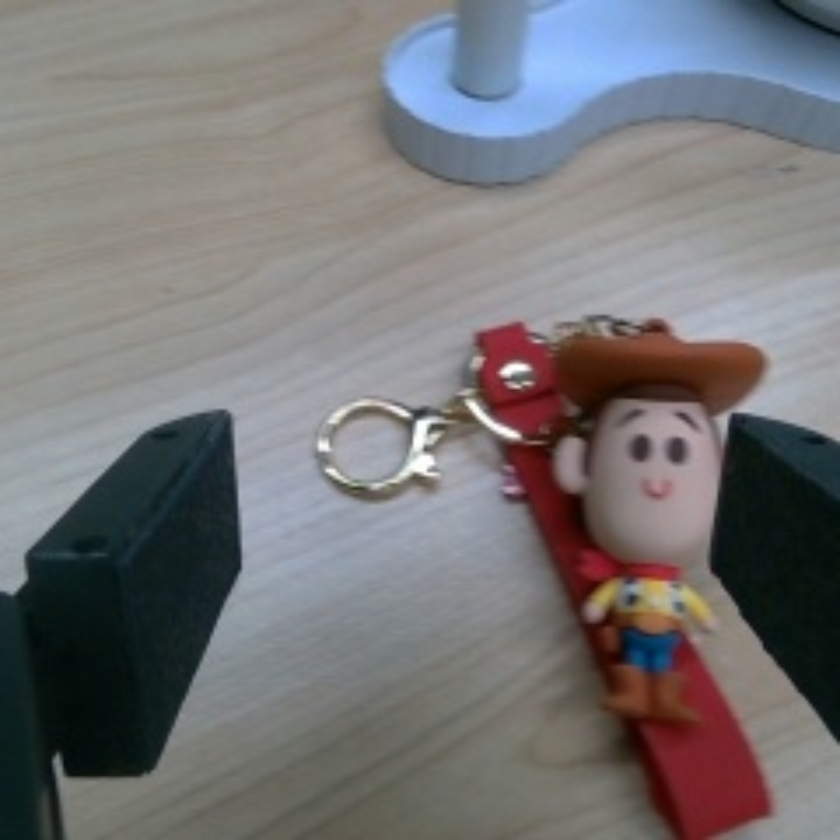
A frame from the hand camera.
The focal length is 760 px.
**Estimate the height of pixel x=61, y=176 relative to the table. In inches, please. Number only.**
0.0

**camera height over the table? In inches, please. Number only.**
5.9

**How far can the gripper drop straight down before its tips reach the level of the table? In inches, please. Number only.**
1.9

